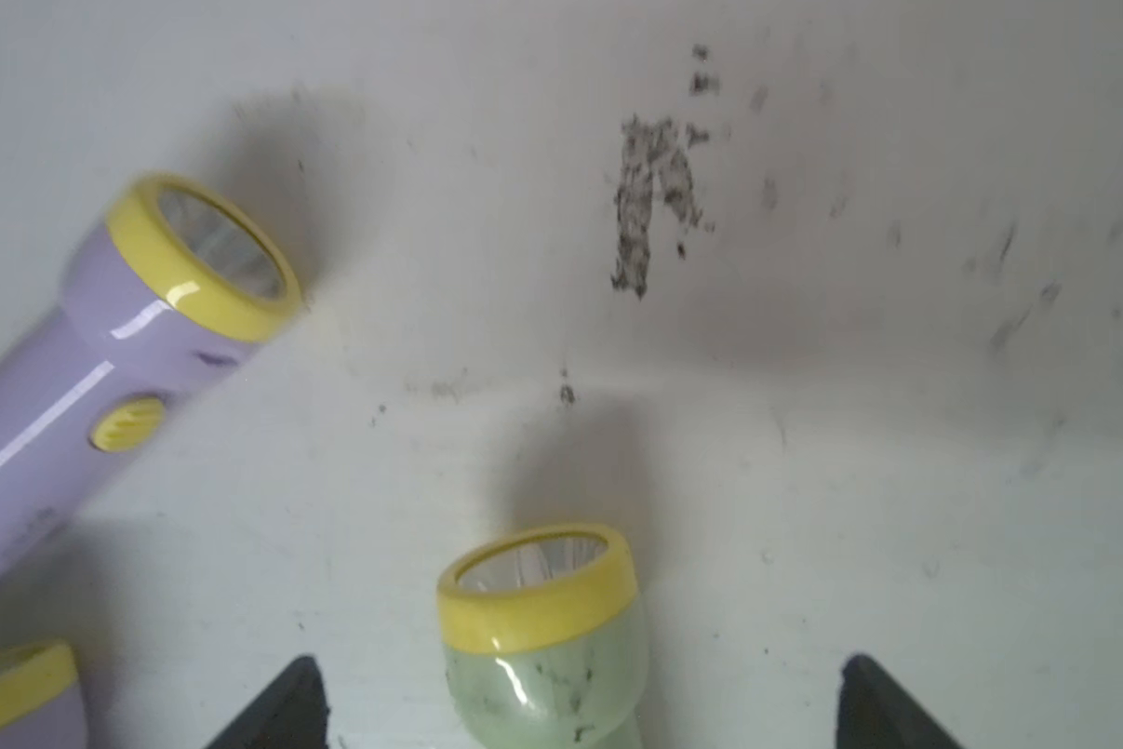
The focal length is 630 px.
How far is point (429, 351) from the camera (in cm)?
17.6
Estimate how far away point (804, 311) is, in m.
0.166
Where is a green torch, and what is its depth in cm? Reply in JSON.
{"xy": [557, 717], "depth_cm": 13.1}
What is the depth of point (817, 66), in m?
0.169
